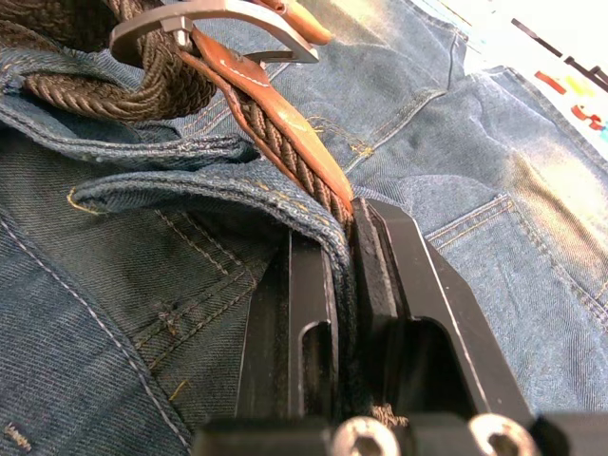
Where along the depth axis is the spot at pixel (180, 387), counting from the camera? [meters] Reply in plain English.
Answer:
The spot at pixel (180, 387) appears at a camera distance of 0.103 meters.
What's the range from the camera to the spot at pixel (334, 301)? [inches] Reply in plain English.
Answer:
The spot at pixel (334, 301) lies at roughly 2.5 inches from the camera.
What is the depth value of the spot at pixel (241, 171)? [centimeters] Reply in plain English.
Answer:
The spot at pixel (241, 171) lies at roughly 7.9 centimeters from the camera.
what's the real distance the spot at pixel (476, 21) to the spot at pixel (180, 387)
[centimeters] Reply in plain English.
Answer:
The Euclidean distance from the spot at pixel (476, 21) to the spot at pixel (180, 387) measures 48.5 centimeters.
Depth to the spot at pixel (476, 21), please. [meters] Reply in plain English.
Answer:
The camera sees the spot at pixel (476, 21) at a depth of 0.425 meters.
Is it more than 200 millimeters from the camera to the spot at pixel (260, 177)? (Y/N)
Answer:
N.
